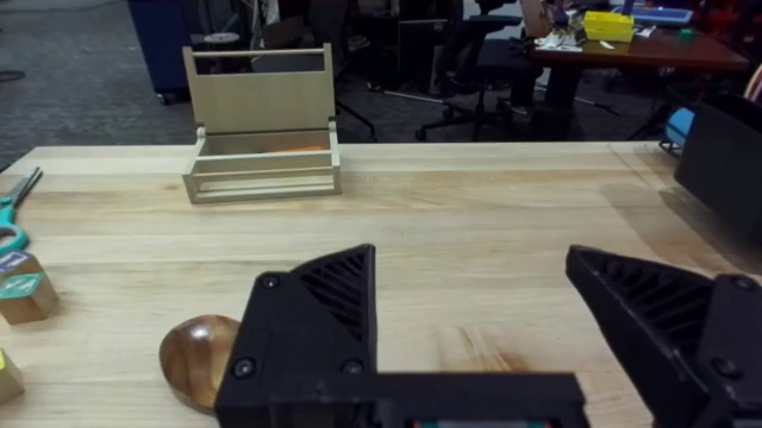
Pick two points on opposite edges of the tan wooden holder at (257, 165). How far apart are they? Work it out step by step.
Real span ≈ 17.3 cm
Edges: (201, 125), (332, 118)
Apparent span = √((332 - 201)² + (125 - 118)²) = 131 px
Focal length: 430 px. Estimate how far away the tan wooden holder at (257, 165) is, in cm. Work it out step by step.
Depth = focal length · real span / apparent span = 430 · 17.3 / 131 = 56.8 cm
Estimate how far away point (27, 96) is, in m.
3.239
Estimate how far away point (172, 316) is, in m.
0.383
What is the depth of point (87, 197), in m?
0.539
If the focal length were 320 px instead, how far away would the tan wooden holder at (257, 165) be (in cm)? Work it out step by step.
Depth = focal length · real span / apparent span = 320 · 17.3 / 131 = 42.3 cm
